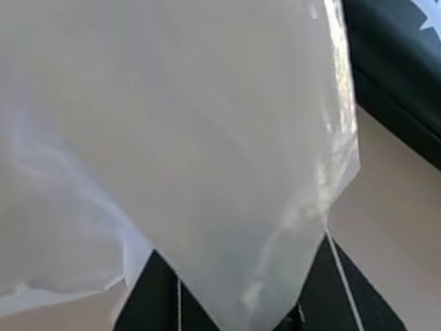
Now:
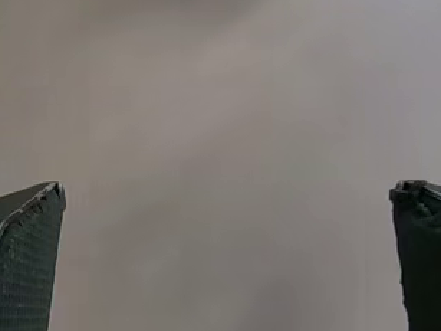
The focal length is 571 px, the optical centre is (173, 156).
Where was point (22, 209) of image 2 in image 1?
on the gripper
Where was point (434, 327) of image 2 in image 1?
on the gripper
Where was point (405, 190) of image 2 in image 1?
on the gripper
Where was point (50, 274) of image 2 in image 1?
on the gripper
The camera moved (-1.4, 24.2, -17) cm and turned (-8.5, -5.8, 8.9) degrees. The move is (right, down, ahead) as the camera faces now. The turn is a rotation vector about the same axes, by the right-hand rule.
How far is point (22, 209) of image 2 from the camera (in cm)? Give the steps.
Same point in image 1: it moves with the camera, so can't triangulate
Depth ≈ 8.2 cm
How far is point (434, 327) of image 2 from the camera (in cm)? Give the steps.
Same point in image 1: it moves with the camera, so can't triangulate
Depth ≈ 8.1 cm
